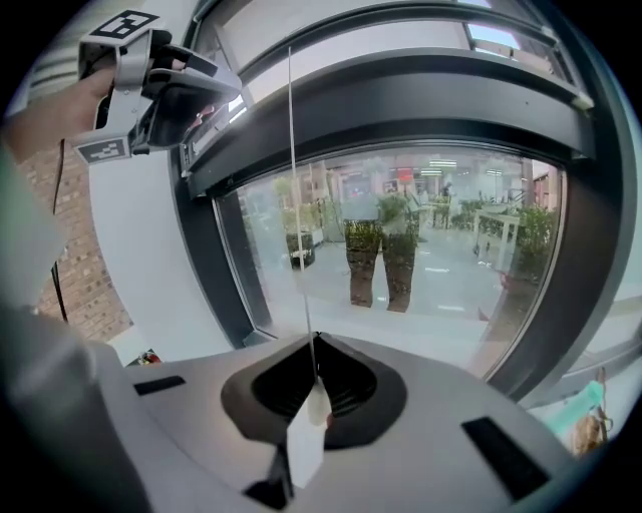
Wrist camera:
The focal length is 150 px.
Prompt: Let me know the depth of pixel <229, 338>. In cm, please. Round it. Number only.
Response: 48

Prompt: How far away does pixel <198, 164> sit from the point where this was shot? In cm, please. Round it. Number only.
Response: 27

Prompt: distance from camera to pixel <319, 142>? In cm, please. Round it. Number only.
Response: 18

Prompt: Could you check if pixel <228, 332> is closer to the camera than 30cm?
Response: no

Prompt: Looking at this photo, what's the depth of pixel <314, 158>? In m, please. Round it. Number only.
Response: 0.24

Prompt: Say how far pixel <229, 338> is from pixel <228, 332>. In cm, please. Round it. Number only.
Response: 3

